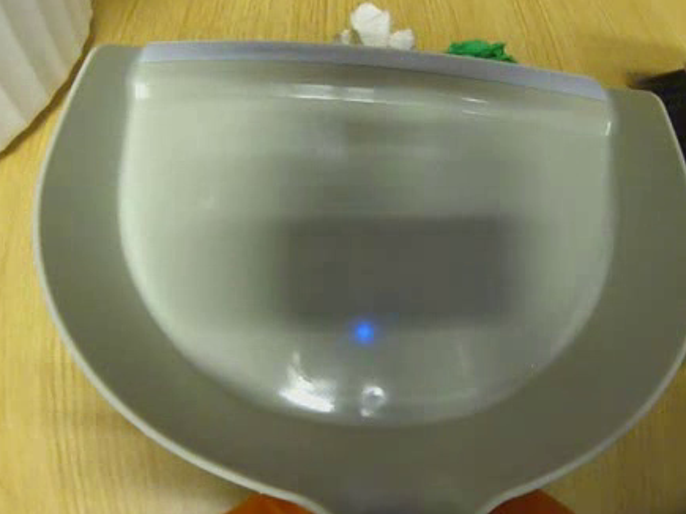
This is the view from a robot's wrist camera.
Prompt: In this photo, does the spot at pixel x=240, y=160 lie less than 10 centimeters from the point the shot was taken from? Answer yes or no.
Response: No

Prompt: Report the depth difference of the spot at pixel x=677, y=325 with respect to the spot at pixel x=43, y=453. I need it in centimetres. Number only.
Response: -4.6

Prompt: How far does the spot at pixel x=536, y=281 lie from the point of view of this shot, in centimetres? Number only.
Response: 15.9

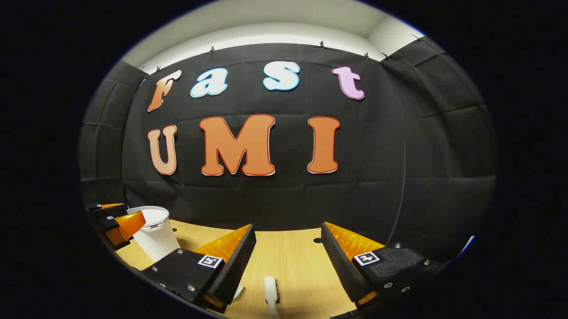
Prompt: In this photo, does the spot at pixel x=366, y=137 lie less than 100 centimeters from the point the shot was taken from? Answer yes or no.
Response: Yes

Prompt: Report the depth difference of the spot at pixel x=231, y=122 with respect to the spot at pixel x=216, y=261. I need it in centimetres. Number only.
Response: 50.7

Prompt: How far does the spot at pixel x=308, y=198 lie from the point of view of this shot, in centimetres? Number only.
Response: 62.6

